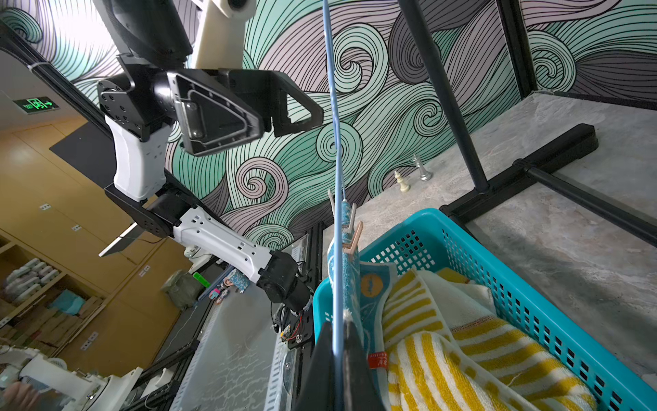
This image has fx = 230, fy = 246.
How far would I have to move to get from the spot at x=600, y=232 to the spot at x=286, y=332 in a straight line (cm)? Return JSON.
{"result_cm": 57.1}
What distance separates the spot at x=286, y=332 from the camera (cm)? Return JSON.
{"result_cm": 52.1}
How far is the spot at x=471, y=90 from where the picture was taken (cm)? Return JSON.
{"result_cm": 67.8}
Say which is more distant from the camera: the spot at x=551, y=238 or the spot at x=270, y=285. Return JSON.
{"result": "spot at x=270, y=285"}
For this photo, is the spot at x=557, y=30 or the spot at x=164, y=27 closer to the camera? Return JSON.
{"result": "spot at x=164, y=27"}
